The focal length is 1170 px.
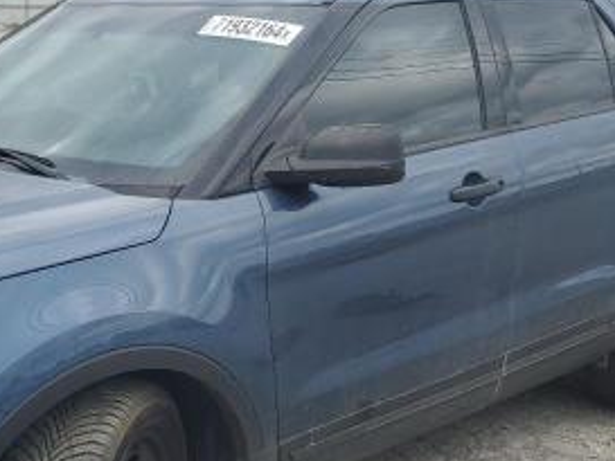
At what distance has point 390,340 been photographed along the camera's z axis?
11.4 ft

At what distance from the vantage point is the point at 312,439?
129 inches

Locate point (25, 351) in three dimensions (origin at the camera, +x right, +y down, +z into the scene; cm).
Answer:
(-61, 26, 246)

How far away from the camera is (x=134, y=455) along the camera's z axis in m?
2.84

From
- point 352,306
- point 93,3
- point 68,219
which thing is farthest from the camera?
point 93,3

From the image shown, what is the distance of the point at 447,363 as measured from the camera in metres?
3.73

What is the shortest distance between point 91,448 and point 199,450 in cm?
55

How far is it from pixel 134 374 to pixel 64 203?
1.49 feet

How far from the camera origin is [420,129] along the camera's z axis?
146 inches

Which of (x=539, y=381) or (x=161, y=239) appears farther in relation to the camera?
(x=539, y=381)

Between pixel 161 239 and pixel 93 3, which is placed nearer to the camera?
pixel 161 239

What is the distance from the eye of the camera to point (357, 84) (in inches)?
138

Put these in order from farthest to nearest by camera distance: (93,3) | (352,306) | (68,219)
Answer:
(93,3)
(352,306)
(68,219)

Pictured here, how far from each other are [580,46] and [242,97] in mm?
1740

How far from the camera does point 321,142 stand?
10.1 ft

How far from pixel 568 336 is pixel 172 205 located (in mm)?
1920

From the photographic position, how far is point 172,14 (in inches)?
148

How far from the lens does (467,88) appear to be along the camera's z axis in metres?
3.93

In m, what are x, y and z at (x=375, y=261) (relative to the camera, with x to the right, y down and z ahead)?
(0.19, 0.09, 3.39)

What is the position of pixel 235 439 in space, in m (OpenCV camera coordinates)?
(-0.19, 0.55, 3.04)

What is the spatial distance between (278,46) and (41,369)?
4.36ft

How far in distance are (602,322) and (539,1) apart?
120cm

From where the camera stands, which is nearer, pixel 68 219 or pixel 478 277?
pixel 68 219
